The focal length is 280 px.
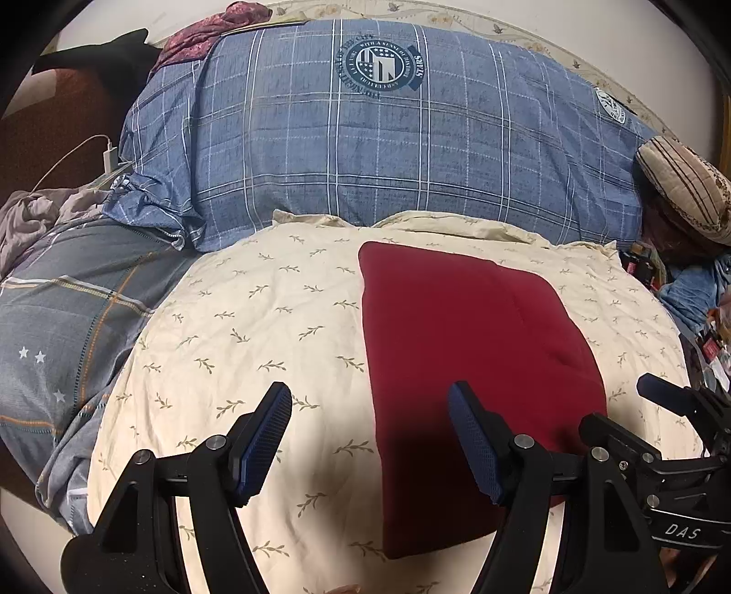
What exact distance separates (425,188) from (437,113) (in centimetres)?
16.3

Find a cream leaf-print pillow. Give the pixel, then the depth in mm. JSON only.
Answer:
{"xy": [256, 329], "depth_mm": 299}

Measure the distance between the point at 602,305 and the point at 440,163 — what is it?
377 mm

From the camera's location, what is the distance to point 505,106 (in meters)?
0.42

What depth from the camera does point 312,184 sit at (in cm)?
47.2

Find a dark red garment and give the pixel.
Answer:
(462, 352)

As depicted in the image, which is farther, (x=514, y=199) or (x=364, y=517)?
(x=514, y=199)

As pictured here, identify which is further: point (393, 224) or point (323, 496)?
point (393, 224)

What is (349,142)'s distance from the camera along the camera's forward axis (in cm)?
44.9

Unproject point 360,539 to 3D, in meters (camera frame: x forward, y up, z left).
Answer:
(0.147, -0.159, 0.005)

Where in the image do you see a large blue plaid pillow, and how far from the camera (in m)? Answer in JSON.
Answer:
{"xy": [389, 151], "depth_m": 0.460}

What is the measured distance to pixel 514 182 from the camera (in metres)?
0.48

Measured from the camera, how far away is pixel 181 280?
0.41 m

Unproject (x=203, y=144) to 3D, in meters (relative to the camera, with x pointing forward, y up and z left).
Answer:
(0.429, 0.338, 0.337)

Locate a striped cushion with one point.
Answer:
(685, 188)

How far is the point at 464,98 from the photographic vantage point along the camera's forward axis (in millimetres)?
421

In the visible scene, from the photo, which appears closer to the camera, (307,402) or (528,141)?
(307,402)

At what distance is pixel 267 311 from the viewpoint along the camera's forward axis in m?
0.32

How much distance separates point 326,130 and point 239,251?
0.887 ft

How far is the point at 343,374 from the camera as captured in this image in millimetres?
255

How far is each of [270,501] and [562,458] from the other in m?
0.19
